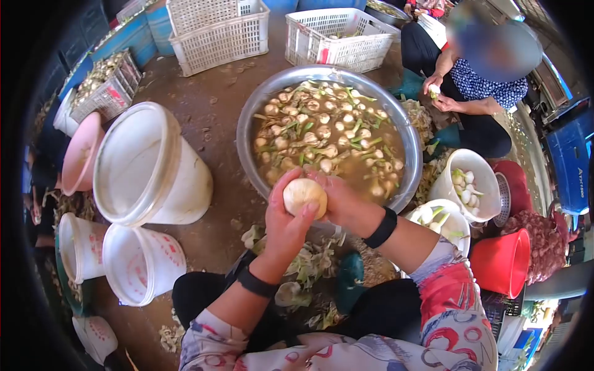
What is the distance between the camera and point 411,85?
790 mm

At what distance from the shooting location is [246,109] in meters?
0.586

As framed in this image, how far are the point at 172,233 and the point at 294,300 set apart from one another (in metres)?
0.534

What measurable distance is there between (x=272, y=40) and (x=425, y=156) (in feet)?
3.636

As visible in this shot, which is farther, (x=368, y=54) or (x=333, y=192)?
(x=368, y=54)

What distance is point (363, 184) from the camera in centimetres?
63.8

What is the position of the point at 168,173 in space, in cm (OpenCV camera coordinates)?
(-29.6, -2.9, 30.9)

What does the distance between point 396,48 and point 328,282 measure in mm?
1619

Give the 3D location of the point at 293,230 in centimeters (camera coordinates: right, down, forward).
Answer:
(-2.5, 5.5, 24.2)

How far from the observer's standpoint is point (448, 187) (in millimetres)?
509

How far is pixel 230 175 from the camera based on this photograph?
675mm

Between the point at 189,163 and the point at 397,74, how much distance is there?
1178 mm

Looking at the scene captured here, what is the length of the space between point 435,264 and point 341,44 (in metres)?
0.799

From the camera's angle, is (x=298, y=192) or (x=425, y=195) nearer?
(x=298, y=192)

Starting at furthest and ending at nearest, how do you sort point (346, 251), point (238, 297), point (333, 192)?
point (346, 251) → point (333, 192) → point (238, 297)

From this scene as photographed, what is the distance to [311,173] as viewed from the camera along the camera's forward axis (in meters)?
0.298

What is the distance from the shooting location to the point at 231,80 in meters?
0.799

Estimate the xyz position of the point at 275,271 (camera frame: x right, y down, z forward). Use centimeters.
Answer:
(-5.2, 11.6, 24.3)

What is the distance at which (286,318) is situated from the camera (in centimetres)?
56.6

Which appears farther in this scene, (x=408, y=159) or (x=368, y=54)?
(x=368, y=54)

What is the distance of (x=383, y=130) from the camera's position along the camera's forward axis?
0.709 meters

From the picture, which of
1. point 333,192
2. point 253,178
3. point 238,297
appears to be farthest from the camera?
point 253,178

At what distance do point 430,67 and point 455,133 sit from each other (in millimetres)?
349
